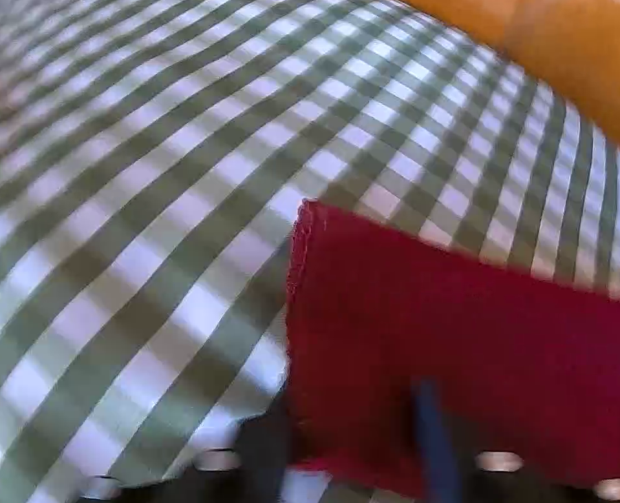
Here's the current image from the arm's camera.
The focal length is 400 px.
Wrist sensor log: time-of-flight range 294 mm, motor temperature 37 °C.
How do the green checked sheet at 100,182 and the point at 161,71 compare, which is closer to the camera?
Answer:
the green checked sheet at 100,182
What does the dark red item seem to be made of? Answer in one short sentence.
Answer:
It seems to be made of fabric.
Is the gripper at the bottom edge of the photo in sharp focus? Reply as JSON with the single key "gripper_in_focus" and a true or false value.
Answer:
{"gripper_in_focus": false}
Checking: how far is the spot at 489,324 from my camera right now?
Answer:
about 13.6 centimeters
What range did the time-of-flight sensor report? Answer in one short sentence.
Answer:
The time-of-flight sensor reported 294 mm.
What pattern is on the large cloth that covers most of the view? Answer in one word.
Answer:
Checked
